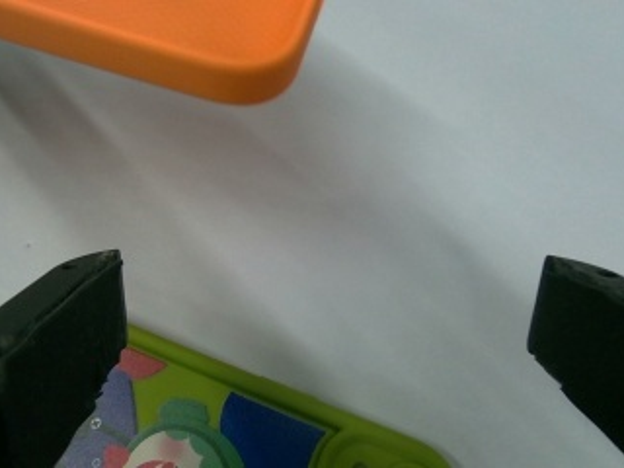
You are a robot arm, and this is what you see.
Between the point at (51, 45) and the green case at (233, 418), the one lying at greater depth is the green case at (233, 418).
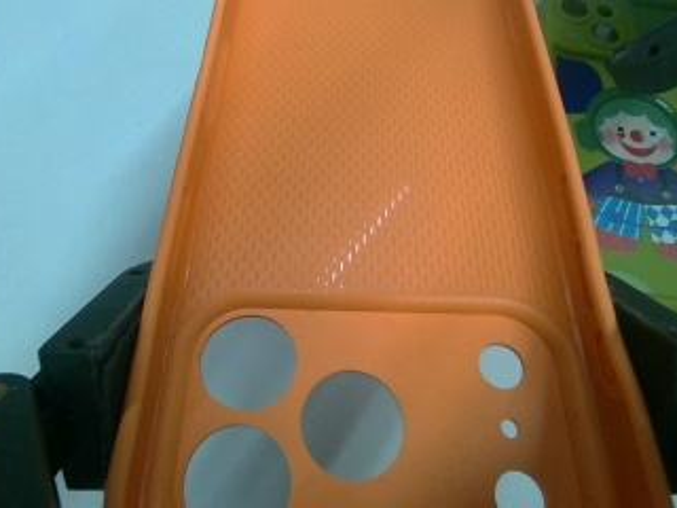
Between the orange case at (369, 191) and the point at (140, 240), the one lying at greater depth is the point at (140, 240).
